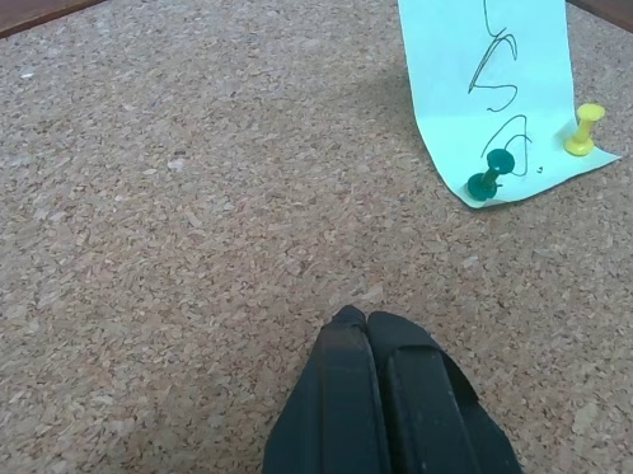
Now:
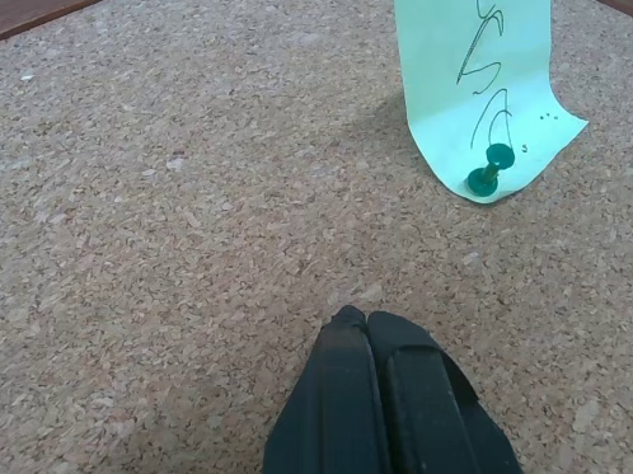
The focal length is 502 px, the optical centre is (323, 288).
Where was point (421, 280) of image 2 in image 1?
[422, 282]
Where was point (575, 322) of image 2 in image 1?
[573, 325]
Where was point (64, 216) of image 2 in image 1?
[64, 214]
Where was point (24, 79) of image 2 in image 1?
[25, 77]
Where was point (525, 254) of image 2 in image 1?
[524, 258]
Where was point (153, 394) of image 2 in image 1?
[153, 393]
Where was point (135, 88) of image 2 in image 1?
[136, 88]
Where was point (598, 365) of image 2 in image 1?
[596, 368]
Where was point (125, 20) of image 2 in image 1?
[126, 22]
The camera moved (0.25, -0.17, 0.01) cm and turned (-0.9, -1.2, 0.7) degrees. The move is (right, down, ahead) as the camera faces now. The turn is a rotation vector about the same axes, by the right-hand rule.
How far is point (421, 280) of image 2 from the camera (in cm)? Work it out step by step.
Match in image 1: (422, 282)
Lens distortion: small
Corrected for the turn = (422, 282) rotated by (0.9, 1.2, -0.7) degrees = (433, 273)
Parallax in x = 433 - 421 = 12 px
Pixels from centre = 433 - 323 = 110 px
Depth = (focal length * move right - pixels from centre * move ahead) / parallax = (502 * 0.25 - 110 * 0.01) / 12 = (125.5 - 1.1) / 12 = 124.4 / 12 = 10.4 cm
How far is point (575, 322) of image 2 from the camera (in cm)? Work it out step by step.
Match in image 1: (573, 325)
Lens distortion: small
Corrected for the turn = (573, 325) rotated by (0.9, 1.2, -0.7) degrees = (586, 314)
Parallax in x = 586 - 575 = 11 px
Pixels from centre = 586 - 323 = 263 px
Depth = (focal length * move right - pixels from centre * move ahead) / parallax = (502 * 0.25 - 263 * 0.01) / 11 = (125.5 - 2.63) / 11 = 122.87 / 11 = 11.2 cm
